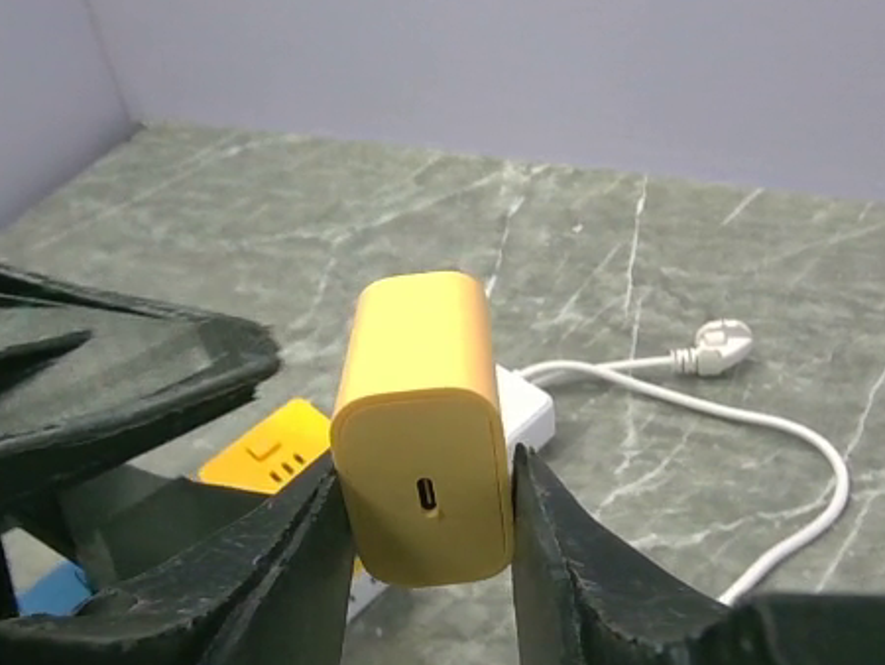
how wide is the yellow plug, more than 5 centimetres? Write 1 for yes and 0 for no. 0
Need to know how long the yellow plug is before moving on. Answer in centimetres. 6
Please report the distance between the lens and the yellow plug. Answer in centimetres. 12
